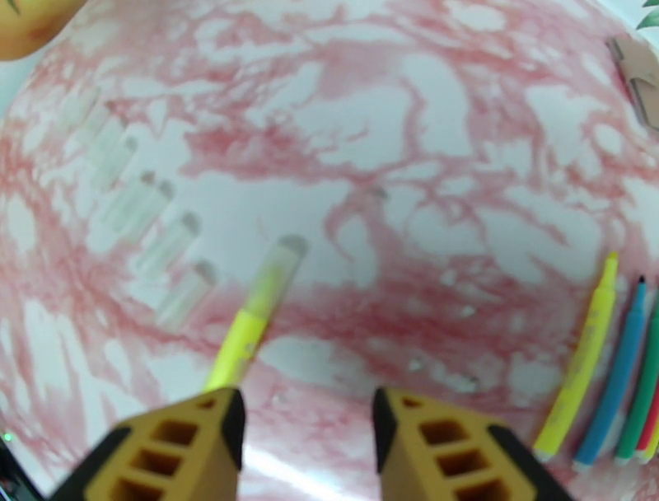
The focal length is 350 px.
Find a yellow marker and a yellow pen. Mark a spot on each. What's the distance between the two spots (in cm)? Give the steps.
Yellow marker: pixel (545, 449), depth ≈ 11.7 cm
Yellow pen: pixel (280, 264), depth ≈ 17.3 cm
Gap across the image ≈ 17.0 cm
Depth gap = 17.3 - 11.7 = 5.6 cm
Distance = sqrt(gap across the image^2 + depth gap^2) = sqrt(17.0^2 + 5.6^2) = 17.9 cm
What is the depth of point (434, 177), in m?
0.173
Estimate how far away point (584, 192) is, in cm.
15.6
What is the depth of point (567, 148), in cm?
16.3
